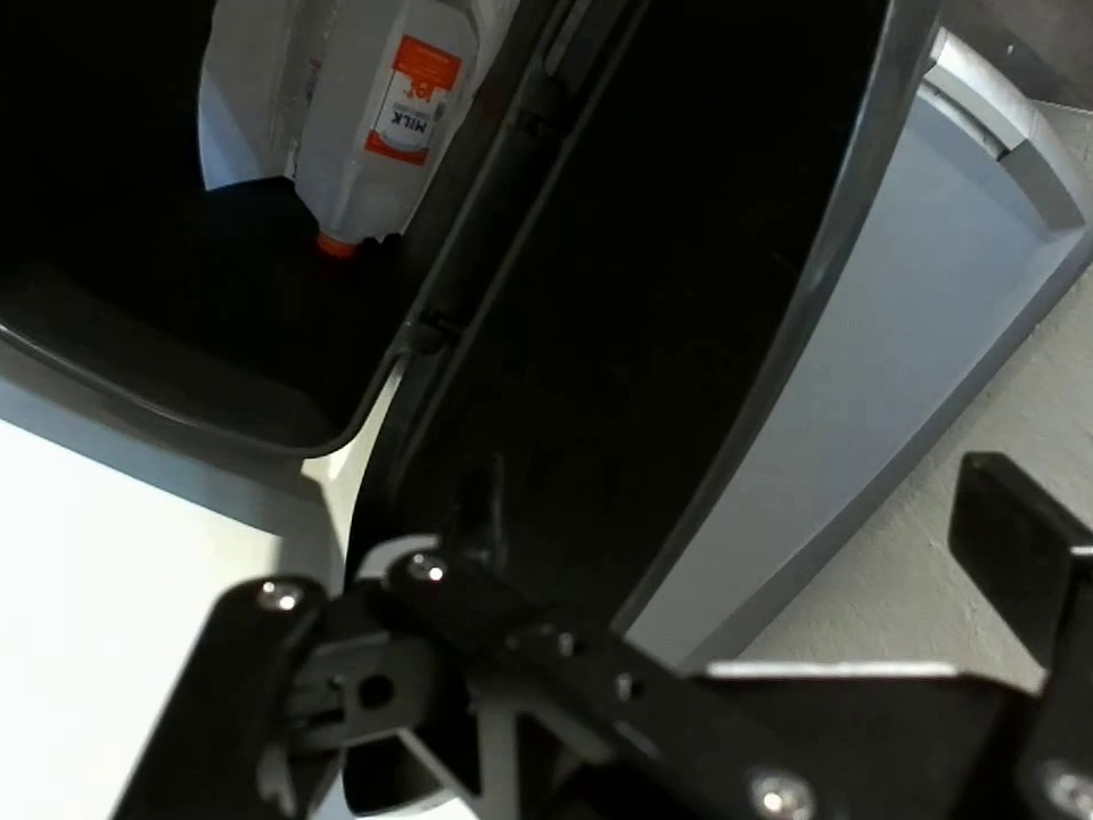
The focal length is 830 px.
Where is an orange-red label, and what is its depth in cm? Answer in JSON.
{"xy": [425, 66], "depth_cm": 72.4}
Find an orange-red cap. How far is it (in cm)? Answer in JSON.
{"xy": [339, 248], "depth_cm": 80.4}
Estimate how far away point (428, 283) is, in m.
0.496
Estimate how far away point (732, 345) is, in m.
0.248
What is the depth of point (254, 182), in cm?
83.8
